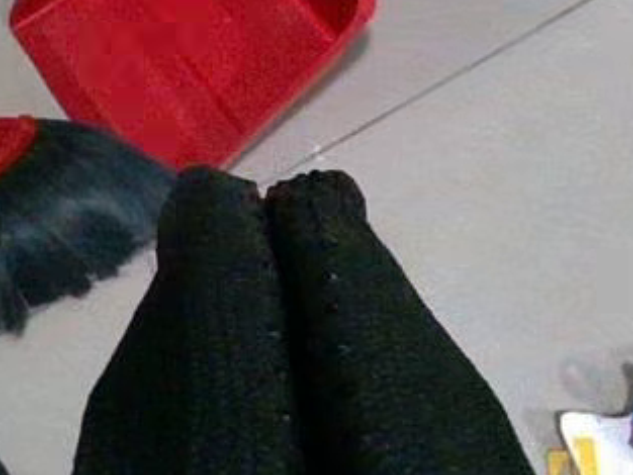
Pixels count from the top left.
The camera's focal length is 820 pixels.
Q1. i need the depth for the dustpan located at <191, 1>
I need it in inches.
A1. 27.7 in

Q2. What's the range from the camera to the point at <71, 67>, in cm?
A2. 70.2 cm

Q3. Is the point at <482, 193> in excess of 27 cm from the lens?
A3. yes

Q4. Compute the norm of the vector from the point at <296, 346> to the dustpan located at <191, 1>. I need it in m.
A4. 0.678 m

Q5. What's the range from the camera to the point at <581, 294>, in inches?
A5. 25.9 in

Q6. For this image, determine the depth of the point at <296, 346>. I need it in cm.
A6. 7.1 cm

